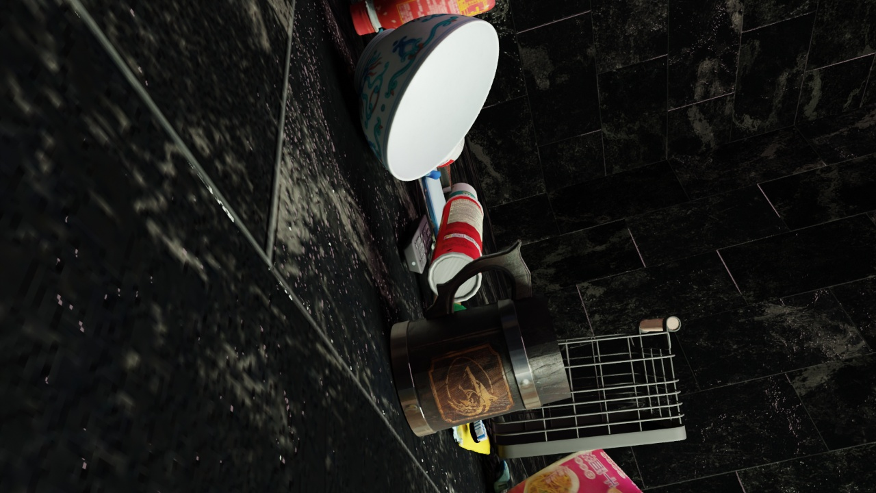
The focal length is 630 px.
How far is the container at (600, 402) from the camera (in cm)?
75.0
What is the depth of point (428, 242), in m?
0.700
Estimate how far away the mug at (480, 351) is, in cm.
43.5
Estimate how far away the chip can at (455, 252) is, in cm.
68.2
